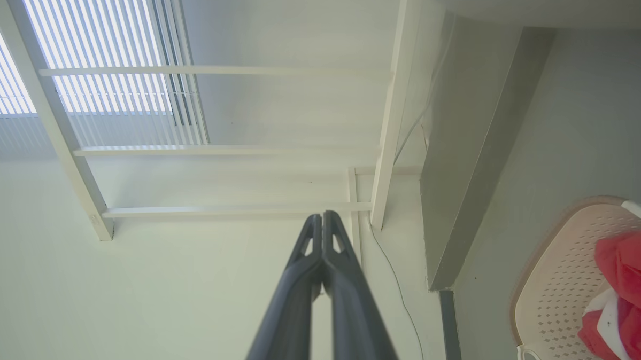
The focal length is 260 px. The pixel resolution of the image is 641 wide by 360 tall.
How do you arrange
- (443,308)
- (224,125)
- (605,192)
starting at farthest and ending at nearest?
1. (224,125)
2. (443,308)
3. (605,192)

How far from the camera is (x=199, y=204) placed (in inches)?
34.84

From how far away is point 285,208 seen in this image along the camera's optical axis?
89.8 cm

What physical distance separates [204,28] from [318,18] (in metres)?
0.362

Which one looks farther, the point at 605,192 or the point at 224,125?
the point at 224,125

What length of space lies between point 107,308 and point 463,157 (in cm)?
112.8

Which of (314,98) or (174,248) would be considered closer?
(174,248)

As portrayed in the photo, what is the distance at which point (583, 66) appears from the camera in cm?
46.9

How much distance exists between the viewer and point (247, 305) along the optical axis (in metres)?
0.798

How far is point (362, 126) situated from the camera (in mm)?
1040

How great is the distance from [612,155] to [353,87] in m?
0.726

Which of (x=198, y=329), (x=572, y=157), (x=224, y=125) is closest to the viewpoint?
(x=572, y=157)

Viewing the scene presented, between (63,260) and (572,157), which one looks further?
(63,260)

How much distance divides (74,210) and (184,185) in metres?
0.365

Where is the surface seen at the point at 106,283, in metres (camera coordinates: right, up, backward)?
(-0.665, -0.321, -0.772)

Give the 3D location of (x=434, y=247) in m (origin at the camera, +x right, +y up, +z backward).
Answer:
(0.374, -0.221, -0.847)

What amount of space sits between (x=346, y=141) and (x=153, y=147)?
649 millimetres

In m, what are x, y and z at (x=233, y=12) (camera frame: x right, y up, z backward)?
(-0.268, 0.519, -0.833)

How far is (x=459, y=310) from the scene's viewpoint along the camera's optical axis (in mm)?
838

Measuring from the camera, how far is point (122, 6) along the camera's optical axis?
2.233 feet

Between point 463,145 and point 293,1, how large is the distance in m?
0.664

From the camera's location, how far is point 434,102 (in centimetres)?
88.5

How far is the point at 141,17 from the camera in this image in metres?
0.696
